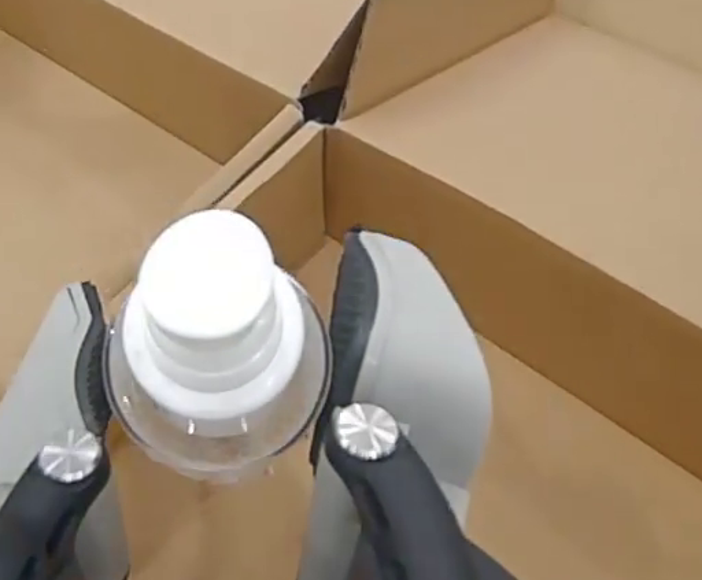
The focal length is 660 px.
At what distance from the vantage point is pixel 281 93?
0.856 ft

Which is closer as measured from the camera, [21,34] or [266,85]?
[266,85]

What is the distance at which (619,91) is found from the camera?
1.059ft

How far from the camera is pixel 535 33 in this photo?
0.35 m

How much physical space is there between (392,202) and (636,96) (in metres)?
0.14

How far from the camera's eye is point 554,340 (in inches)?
10.12

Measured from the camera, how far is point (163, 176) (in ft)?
1.06

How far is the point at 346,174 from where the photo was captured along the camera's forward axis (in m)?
0.27

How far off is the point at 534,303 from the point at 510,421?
48 mm

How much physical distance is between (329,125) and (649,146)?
0.443ft

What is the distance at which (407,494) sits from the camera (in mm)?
84

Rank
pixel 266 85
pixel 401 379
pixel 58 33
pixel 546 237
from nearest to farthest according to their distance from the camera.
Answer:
pixel 401 379, pixel 546 237, pixel 266 85, pixel 58 33

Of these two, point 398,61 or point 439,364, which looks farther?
point 398,61

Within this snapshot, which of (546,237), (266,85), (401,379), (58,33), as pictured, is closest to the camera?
(401,379)

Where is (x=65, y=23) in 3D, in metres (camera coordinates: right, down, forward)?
(-0.154, -0.143, 0.331)

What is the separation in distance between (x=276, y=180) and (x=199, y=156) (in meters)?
0.10

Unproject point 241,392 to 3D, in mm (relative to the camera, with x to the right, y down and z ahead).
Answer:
(-17, 15, 96)

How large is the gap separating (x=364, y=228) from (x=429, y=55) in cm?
7.9

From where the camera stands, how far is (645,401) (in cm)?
24.7

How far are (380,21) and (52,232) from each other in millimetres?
182

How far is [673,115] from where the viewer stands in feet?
1.05

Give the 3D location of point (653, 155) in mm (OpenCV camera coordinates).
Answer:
(120, -54, 283)
